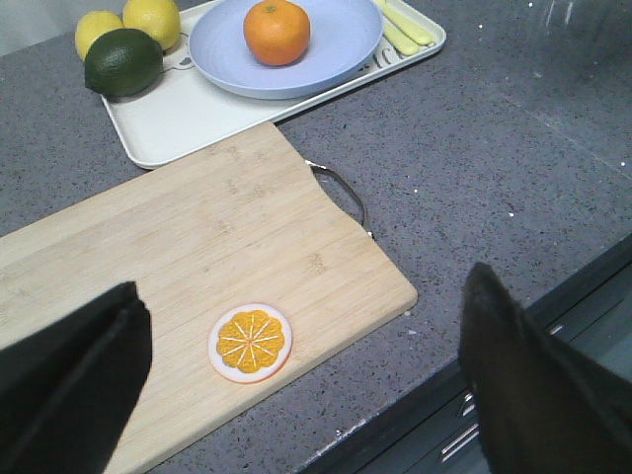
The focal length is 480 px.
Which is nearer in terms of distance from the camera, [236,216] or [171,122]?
[236,216]

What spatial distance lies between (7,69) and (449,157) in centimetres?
55.5

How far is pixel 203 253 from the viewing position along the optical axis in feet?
1.270

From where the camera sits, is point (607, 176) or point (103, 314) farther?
point (607, 176)

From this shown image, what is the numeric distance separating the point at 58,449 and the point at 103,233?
36.4 centimetres

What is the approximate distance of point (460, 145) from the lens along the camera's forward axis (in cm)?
46.0

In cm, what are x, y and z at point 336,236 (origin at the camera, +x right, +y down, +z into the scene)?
(1.6, 1.7, 38.7)

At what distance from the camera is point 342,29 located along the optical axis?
1.967 feet

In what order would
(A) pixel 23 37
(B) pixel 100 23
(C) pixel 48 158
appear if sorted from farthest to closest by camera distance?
1. (A) pixel 23 37
2. (B) pixel 100 23
3. (C) pixel 48 158

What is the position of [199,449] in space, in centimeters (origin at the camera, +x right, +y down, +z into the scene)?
(-7.4, 14.9, 30.9)

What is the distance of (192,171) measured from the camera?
0.446 metres

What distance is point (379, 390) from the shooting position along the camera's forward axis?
0.323 metres

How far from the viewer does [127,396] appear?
0.312 feet

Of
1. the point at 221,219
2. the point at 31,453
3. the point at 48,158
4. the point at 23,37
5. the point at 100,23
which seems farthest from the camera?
the point at 23,37

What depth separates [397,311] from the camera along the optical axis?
0.348 metres

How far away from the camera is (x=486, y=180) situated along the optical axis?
0.430 m

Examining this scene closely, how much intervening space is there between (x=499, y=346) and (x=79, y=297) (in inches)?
13.99

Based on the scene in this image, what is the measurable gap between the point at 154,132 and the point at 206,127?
5.6 centimetres

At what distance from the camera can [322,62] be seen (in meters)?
0.559

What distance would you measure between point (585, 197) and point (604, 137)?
8.0 centimetres

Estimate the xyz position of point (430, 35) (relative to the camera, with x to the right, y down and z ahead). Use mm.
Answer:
(131, -208, 564)

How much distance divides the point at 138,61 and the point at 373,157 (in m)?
0.271

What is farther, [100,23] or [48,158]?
[100,23]
